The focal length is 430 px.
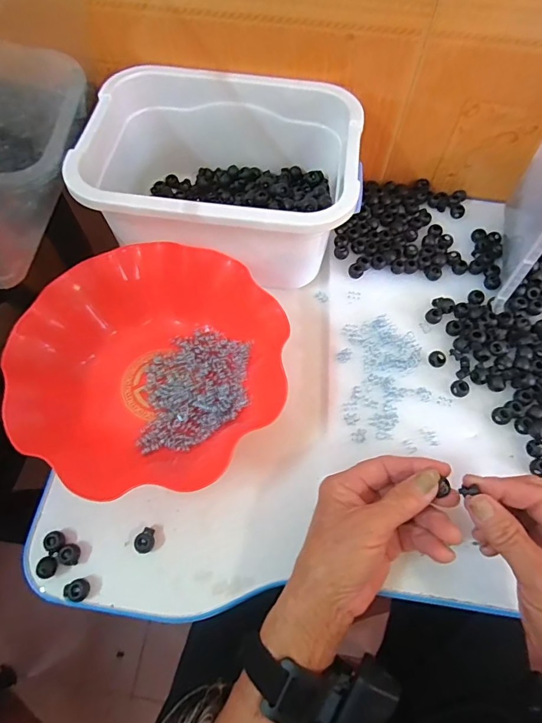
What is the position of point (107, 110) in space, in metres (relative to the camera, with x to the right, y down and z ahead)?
(-0.155, -0.239, 0.408)

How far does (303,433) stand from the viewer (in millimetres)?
385

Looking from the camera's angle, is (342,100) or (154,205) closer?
(154,205)

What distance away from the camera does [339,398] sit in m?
0.39

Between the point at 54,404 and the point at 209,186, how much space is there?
11.76 inches

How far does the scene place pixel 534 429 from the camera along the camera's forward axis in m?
0.37

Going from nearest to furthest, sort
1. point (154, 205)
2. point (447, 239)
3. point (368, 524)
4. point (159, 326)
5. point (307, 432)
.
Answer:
point (368, 524), point (154, 205), point (307, 432), point (159, 326), point (447, 239)

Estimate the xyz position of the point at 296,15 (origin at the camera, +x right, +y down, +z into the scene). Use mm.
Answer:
(22, -307, 380)

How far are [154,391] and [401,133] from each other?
14.96 inches

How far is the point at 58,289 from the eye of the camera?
38.1cm

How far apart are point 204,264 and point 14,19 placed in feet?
0.95

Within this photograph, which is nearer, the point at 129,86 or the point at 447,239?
the point at 129,86

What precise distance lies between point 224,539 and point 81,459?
0.424 feet

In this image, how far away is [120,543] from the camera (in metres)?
0.35

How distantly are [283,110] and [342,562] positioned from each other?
0.42 m

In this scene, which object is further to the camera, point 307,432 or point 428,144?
point 428,144

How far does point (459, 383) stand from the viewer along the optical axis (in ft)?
1.30

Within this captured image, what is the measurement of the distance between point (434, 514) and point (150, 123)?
47.2 centimetres

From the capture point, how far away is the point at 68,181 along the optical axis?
35.7cm

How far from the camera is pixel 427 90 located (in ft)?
1.39

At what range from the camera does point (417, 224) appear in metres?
0.48

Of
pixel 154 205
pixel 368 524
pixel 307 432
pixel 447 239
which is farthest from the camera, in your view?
pixel 447 239

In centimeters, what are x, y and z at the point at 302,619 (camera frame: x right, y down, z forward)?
(2.1, 17.0, 28.4)
